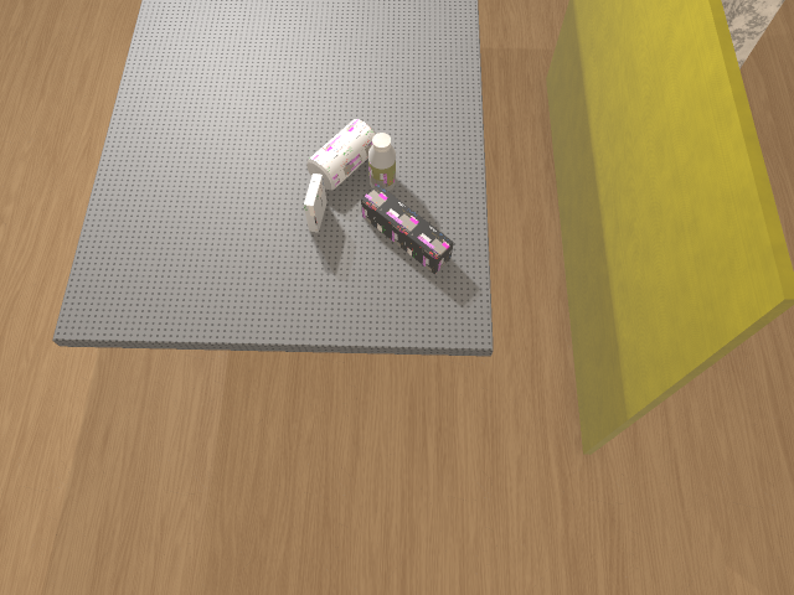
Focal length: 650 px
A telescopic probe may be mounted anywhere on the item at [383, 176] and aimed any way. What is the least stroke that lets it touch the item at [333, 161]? 17 mm
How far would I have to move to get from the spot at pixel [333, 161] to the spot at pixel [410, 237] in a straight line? 190 mm
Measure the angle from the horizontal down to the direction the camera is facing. 65°
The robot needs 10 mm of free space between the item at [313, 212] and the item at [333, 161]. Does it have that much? yes
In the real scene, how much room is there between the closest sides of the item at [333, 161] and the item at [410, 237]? 62 mm
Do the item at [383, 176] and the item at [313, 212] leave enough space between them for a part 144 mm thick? no
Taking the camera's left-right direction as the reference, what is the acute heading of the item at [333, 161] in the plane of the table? 49°
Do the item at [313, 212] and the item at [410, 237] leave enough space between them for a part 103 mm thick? no
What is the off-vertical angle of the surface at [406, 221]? 90°
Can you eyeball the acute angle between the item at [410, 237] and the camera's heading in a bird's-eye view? 48°
